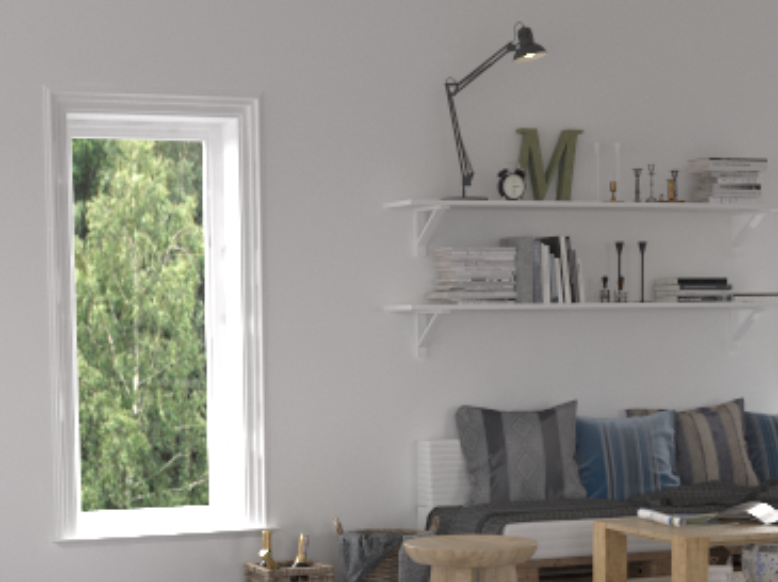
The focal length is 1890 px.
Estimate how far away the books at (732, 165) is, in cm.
807.7
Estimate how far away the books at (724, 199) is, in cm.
809.0
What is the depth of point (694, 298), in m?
8.051
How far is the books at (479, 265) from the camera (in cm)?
771.4
